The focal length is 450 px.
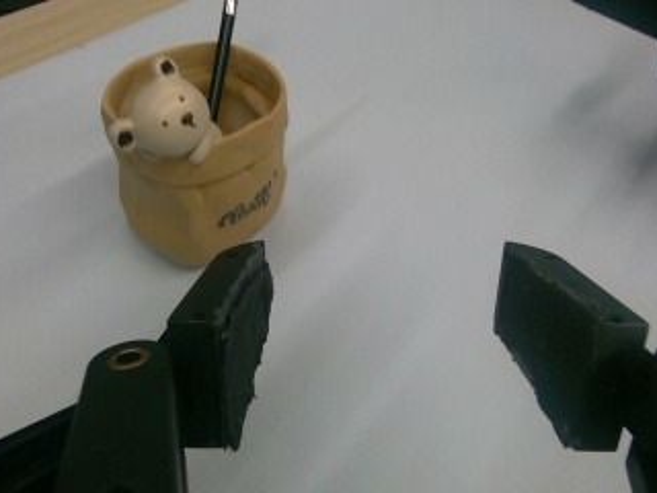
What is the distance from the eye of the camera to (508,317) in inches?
3.64

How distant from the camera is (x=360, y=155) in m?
0.294

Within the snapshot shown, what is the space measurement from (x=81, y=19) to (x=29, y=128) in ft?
0.524

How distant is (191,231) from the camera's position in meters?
0.206

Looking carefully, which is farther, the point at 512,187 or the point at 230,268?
the point at 512,187

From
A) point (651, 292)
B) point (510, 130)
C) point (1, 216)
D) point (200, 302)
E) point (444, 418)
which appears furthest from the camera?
point (510, 130)

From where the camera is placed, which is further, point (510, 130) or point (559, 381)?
point (510, 130)

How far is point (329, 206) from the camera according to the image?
26.7 centimetres

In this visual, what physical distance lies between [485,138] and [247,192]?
0.639ft

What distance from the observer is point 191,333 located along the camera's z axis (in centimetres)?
7.0

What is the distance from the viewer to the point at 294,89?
1.058 feet

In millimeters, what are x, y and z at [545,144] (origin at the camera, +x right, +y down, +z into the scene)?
(161, -76, 324)

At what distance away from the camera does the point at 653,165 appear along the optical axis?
327 millimetres

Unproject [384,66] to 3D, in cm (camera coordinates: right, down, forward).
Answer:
(4.5, -14.3, 35.2)

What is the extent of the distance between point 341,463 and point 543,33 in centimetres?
41.7

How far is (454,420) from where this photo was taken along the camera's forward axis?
206 millimetres

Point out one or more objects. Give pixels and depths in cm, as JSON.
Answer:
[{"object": "tan holder", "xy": [200, 163], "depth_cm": 17.7}, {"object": "thin black pen", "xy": [222, 56], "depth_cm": 20.9}]

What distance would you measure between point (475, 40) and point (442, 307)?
10.77 inches
